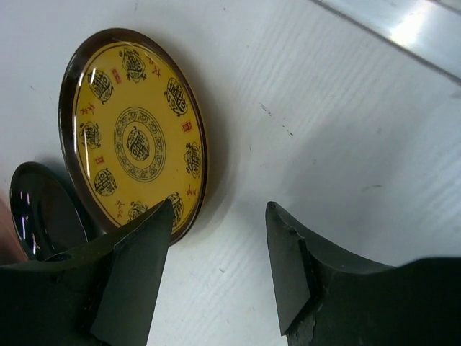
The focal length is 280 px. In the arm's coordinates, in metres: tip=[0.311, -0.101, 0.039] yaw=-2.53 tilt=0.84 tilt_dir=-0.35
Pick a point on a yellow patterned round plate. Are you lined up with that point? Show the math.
Yellow patterned round plate: pixel (133, 132)
Spot straight below the gripper: (242, 197)
Offset right in the picture: about -0.089 m
Offset up in the picture: about 0.034 m
Picture right, in the arm's axes = (cos(yaw), sin(yaw)) = (cos(-2.53), sin(-2.53)) = (-0.819, -0.574)
Picture up, in the arm's axes = (-sin(yaw), cos(yaw)) = (0.574, -0.819)
Move = offset right * picture right + offset up * picture up = -0.089 * (-0.819, -0.574) + 0.034 * (0.574, -0.819) = (0.092, 0.023) m
Goal = tip + move = (0.311, -0.101) + (0.092, 0.023) = (0.403, -0.078) m
Length of the move = sqrt(0.092^2 + 0.023^2) = 0.095 m
Lined up (within 0.02 m)? 0.095 >= 0.02, so no
